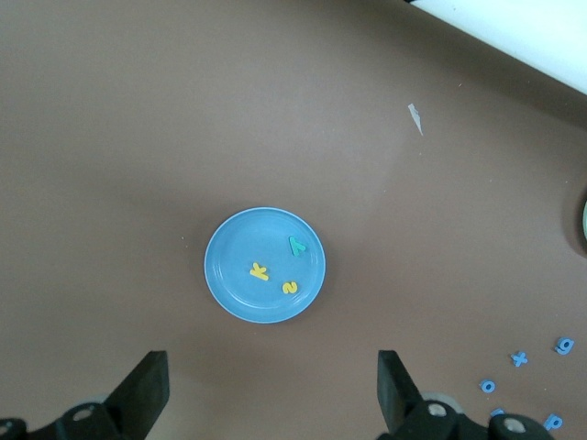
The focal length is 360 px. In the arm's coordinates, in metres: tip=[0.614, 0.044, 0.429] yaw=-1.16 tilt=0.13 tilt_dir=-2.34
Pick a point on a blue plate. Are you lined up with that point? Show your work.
Blue plate: pixel (270, 238)
Where the gripper would land: (277, 209)
Offset right in the picture ≈ -0.013 m
Offset up in the picture ≈ -0.051 m
Picture right, in the arm's axes = (cos(yaw), sin(yaw)) = (cos(-1.16), sin(-1.16)) = (0.399, -0.917)
Picture up, in the arm's axes = (-sin(yaw), cos(yaw)) = (0.917, 0.399)
Move = offset right · picture right + offset up · picture up = -0.013 · (0.399, -0.917) + (-0.051) · (0.917, 0.399) = (-0.052, -0.008) m
Goal = tip + move = (0.614, 0.044) + (-0.052, -0.008) = (0.562, 0.036) m
Length of the move = √((-0.052)² + (-0.008)²) = 0.053 m
Lined up (within 0.02 m)? 0.053 ≥ 0.02, so no
